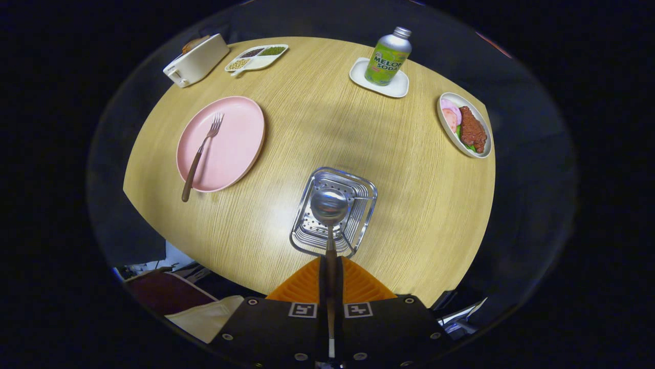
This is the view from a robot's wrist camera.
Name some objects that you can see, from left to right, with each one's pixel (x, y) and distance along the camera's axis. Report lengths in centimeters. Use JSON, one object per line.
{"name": "fork with brown handle", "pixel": [218, 118], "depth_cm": 23.9}
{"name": "pink plate", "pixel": [226, 157], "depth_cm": 24.2}
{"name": "white divided plate", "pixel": [398, 87], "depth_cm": 26.9}

